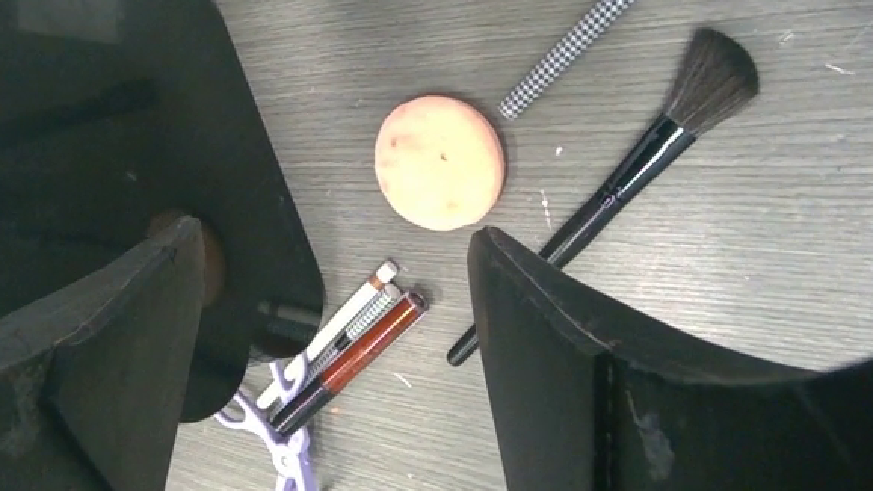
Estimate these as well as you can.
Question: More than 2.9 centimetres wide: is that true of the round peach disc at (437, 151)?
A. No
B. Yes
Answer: B

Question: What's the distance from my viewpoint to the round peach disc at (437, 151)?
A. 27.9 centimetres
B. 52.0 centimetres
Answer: A

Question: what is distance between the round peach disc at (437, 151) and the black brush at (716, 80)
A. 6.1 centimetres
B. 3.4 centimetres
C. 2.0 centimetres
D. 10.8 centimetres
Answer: D

